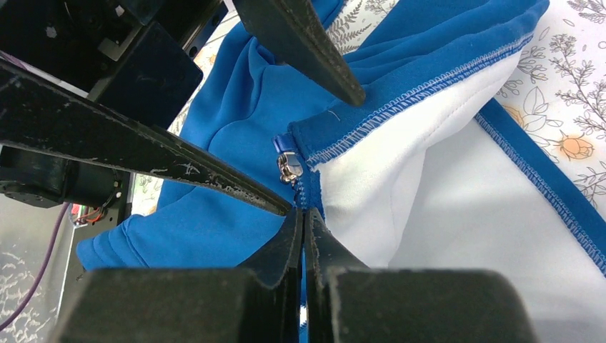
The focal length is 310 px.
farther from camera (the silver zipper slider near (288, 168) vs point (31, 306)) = point (31, 306)
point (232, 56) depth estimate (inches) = 15
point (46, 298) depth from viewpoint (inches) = 18
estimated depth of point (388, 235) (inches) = 7
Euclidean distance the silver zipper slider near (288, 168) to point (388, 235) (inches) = 3
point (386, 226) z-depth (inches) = 7
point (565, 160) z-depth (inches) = 9
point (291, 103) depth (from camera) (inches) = 13
